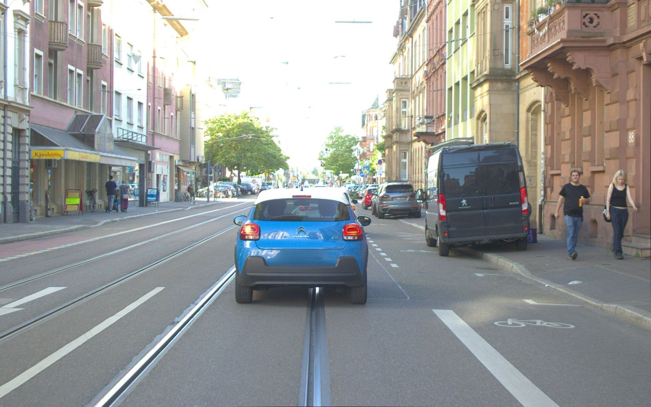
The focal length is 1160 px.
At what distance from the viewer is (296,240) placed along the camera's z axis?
1407 centimetres

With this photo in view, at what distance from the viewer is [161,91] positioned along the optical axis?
78492mm

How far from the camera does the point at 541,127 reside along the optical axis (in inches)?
1474

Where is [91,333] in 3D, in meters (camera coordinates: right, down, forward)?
(-2.36, 1.35, 11.83)

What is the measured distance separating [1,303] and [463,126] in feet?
143

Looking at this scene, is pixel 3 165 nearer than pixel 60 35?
Yes

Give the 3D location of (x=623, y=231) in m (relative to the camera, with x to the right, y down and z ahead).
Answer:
(5.85, 0.63, 22.67)

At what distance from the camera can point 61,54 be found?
1981 inches

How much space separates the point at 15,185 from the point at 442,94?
3286 centimetres

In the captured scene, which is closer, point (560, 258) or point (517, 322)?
point (517, 322)

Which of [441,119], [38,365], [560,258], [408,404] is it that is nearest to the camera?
[408,404]

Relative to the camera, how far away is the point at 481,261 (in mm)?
25020

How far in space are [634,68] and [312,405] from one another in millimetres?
18689

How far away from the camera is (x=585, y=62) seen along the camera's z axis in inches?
1014

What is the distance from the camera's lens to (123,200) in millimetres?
57323

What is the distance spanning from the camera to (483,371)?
9.83 m

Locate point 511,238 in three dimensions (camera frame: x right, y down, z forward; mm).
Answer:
(4236, 878, 26196)

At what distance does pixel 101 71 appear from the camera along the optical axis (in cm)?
5866

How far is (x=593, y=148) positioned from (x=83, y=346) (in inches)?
834

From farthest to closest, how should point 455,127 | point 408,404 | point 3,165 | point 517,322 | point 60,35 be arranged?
point 455,127 > point 60,35 > point 3,165 > point 517,322 > point 408,404

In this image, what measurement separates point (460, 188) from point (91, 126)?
2992 centimetres

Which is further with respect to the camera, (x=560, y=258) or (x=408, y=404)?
(x=560, y=258)

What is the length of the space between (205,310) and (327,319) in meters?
1.50
